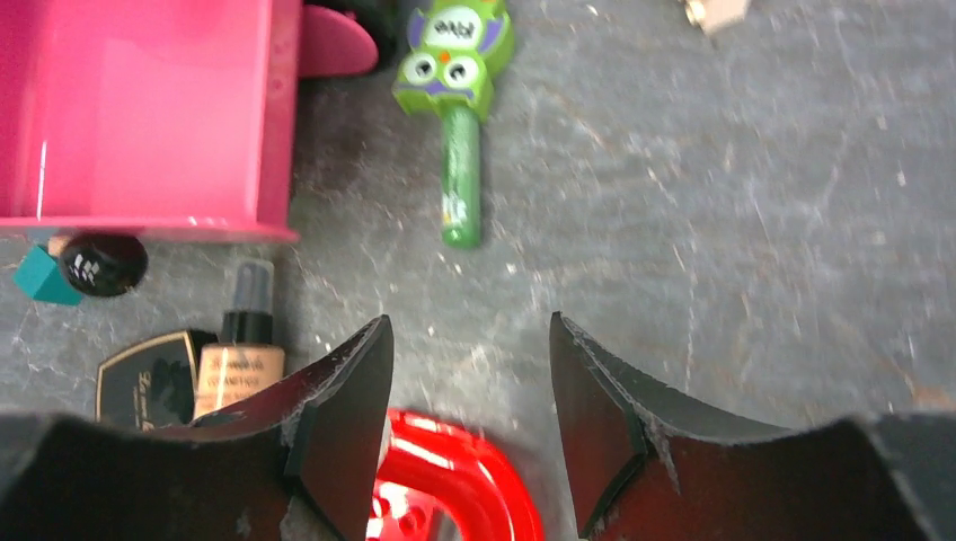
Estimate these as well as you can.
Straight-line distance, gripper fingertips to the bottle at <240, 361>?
12.9 centimeters, roughly.

